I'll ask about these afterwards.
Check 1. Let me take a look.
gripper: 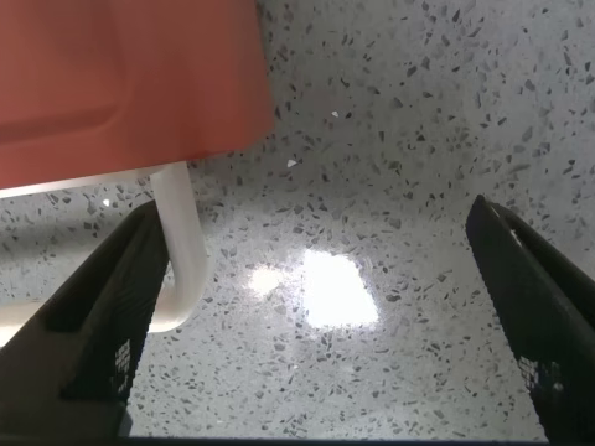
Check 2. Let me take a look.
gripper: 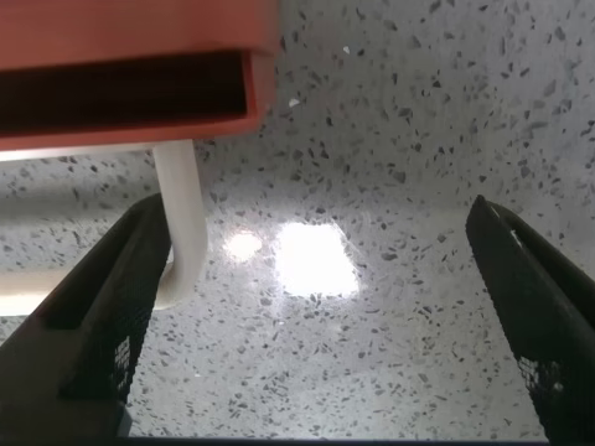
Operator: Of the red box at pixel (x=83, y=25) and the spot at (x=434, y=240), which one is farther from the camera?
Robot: The spot at (x=434, y=240), by depth.
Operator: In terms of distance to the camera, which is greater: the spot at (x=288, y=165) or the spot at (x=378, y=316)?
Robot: Probably the spot at (x=378, y=316).
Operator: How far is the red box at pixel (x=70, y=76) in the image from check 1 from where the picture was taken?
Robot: Depth: 6.3 centimetres.
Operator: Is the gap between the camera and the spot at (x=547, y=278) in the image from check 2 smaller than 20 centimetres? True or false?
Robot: True.
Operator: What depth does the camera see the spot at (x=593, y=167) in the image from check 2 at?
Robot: Roughly 14.0 centimetres.
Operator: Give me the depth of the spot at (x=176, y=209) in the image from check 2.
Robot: Estimated at 11.3 centimetres.
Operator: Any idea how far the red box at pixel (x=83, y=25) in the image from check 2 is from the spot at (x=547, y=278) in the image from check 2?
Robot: Around 9.8 centimetres, point to point.
